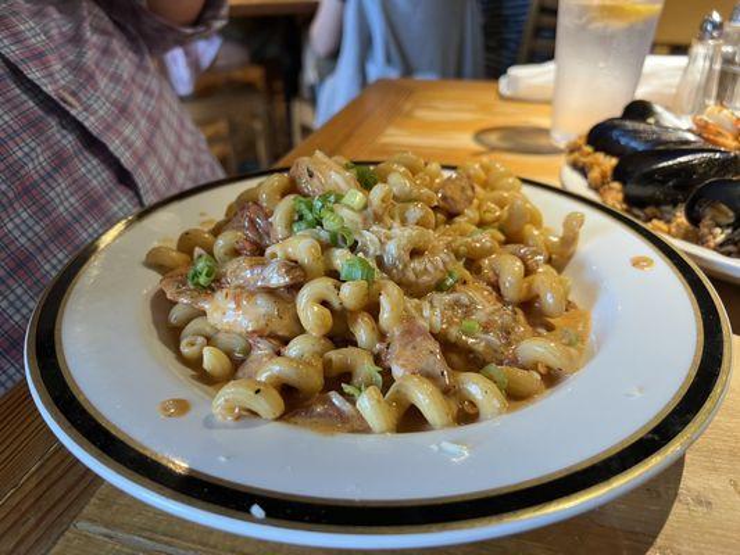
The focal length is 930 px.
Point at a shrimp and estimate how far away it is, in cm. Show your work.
Pixel: (253, 312)
Endpoints: (207, 305), (299, 321)
Size in pixels = √((299 − 207)² + (321 − 305)²) = 93 px
Actual size ≈ 4.2 cm
Distance from the camera = focal length × actual size / size in pixels = 930 × 4.2 / 93 = 42.0 cm
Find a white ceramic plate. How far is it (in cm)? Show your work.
Pixel: (382, 475)
Endpoints: (38, 403), (721, 397)
Size in pixels = √((721 − 38)² + (403 − 397)²) = 683 px
Actual size ≈ 25.5 cm
Distance from the camera = focal length × actual size / size in pixels = 930 × 25.5 / 683 = 34.7 cm
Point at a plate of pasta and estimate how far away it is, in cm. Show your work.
Pixel: (376, 351)
Endpoints: (27, 357), (726, 351)
Size in pixels = √((726 − 27)² + (357 − 351)²) = 699 px
Actual size ≈ 30.4 cm
Distance from the camera = focal length × actual size / size in pixels = 930 × 30.4 / 699 = 40.4 cm
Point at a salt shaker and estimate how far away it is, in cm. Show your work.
Pixel: (701, 68)
Endpoints: (689, 114), (717, 13)
Size in pixels = √((717 − 689)² + (114 − 13)²) = 105 px
Actual size ≈ 7.8 cm
Distance from the camera = focal length × actual size / size in pixels = 930 × 7.8 / 105 = 69.1 cm
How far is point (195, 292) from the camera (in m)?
0.44
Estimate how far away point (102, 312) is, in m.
0.41
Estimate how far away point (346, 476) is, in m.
0.33
